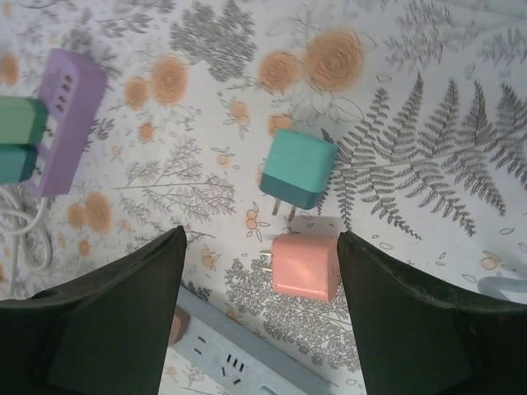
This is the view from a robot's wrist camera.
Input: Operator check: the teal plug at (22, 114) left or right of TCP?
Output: left
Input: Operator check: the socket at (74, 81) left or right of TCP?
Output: left
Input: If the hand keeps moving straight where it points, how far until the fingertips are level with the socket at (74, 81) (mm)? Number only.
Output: 191
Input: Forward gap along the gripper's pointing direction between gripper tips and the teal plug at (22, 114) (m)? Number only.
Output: 0.171
